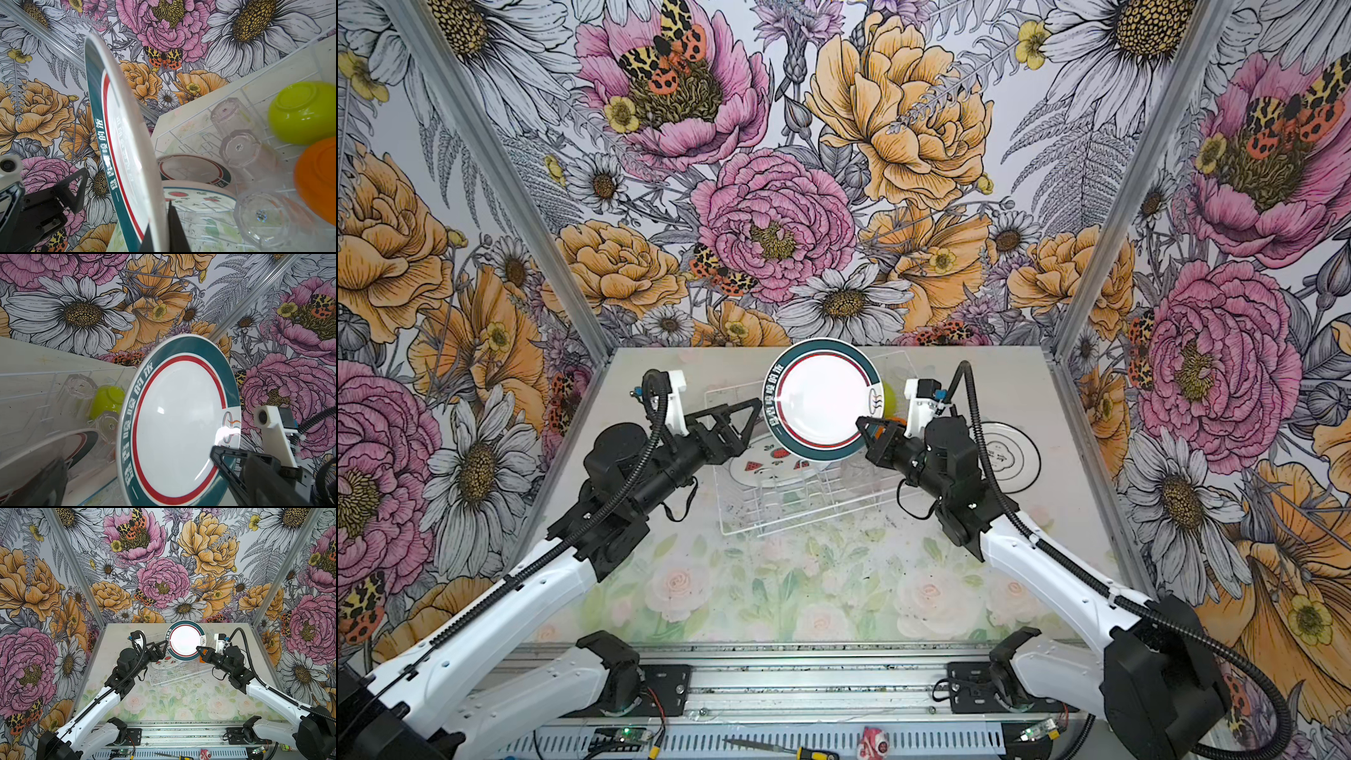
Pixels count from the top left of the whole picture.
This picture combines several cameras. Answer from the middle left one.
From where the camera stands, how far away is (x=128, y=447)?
15.8cm

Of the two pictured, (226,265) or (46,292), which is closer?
(46,292)

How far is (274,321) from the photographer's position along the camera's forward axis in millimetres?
737

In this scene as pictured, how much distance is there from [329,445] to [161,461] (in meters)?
0.665

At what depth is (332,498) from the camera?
0.256 meters

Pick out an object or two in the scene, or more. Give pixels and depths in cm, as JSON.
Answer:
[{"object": "white plate", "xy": [179, 433], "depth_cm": 22.3}, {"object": "lime-green bowl", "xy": [105, 399], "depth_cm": 44.0}]

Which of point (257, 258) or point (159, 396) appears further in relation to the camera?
point (257, 258)

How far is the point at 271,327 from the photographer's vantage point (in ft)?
2.433

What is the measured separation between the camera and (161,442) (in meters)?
0.201

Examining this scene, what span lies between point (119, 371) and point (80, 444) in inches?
16.38

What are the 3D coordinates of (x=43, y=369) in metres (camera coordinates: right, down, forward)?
(-0.324, -0.025, 0.453)

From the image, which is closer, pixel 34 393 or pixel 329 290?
pixel 34 393

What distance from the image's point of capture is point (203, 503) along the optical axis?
0.232 meters

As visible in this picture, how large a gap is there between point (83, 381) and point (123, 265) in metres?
0.308

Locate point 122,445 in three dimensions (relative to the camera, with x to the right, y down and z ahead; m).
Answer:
(-0.037, 0.048, 0.147)

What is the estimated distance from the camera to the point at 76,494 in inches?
6.61

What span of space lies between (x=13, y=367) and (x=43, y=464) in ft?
0.905

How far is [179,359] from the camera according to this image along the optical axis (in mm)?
209
